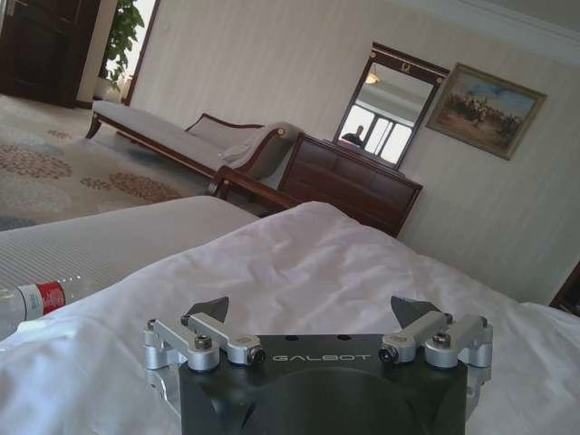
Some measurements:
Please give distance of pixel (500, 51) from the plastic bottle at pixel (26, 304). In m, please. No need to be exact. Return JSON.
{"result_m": 3.7}
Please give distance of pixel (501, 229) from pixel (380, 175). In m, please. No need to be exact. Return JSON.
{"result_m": 1.3}
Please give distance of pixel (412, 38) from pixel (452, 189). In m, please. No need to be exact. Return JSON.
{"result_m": 1.4}
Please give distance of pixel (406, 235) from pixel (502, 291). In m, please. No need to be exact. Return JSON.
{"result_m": 1.0}
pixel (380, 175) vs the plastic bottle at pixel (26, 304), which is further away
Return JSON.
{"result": "pixel (380, 175)"}
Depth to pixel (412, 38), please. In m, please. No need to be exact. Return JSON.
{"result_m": 3.2}
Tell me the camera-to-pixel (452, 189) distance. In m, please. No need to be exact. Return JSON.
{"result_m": 3.3}
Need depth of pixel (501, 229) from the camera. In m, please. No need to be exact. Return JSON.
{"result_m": 3.2}
